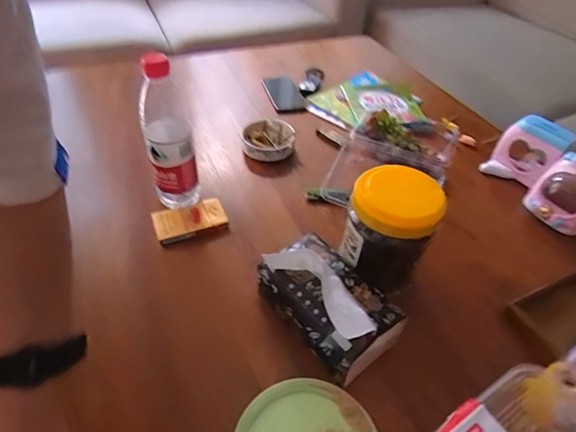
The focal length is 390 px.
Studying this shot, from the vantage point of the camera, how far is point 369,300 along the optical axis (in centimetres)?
41.1

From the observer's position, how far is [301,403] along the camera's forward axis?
392 mm

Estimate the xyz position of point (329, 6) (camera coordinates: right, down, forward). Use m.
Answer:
(0.148, -0.751, 1.386)

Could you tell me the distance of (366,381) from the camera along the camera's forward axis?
0.417 m

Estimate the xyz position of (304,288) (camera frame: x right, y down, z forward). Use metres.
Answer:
(0.018, 0.080, 0.423)

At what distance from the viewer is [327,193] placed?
584 millimetres

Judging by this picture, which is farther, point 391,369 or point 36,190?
point 391,369

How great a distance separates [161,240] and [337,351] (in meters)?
0.284

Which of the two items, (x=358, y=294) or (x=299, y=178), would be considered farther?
(x=299, y=178)

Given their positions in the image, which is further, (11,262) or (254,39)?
(254,39)

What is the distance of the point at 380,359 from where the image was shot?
430mm

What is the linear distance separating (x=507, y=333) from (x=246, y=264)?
324 mm

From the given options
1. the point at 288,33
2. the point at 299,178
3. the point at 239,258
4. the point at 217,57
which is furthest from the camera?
the point at 288,33

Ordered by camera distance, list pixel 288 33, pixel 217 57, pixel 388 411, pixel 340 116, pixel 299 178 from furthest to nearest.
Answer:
pixel 288 33
pixel 217 57
pixel 340 116
pixel 299 178
pixel 388 411

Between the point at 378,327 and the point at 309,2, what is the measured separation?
1.359 metres

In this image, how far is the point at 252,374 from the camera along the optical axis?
419 mm

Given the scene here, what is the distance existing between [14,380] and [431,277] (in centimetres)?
45.2

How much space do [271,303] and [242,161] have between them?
295 mm

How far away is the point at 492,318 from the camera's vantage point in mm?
462

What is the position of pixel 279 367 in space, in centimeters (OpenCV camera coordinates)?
(-0.9, 16.5, 42.1)

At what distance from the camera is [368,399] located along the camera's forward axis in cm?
40.6

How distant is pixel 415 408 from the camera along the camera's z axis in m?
0.397

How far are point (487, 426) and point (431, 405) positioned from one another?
92mm
